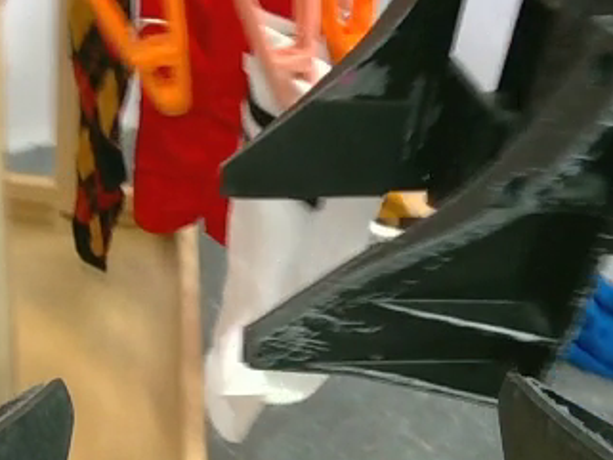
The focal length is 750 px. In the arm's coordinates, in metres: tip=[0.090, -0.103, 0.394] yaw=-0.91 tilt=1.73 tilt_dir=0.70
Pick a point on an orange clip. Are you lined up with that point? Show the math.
Orange clip: pixel (159, 56)
Where the gripper would land, going straight down: below the image
Error right in the image ≈ -0.066 m
Error up in the image ≈ 0.366 m
Image right, in the arm's axes = (cos(yaw), sin(yaw)) = (cos(-0.91), sin(-0.91)) = (0.614, -0.790)
Image up, in the arm's axes = (-sin(yaw), cos(yaw)) = (0.790, 0.614)
Move = error right * image right + error up * image up = -0.066 * (0.614, -0.790) + 0.366 * (0.790, 0.614) = (0.249, 0.277) m
Goal = tip + move = (0.090, -0.103) + (0.249, 0.277) = (0.339, 0.174) m
Length of the move = sqrt(0.249^2 + 0.277^2) = 0.372 m
Lined up (within 0.02 m)? 0.372 >= 0.02, so no
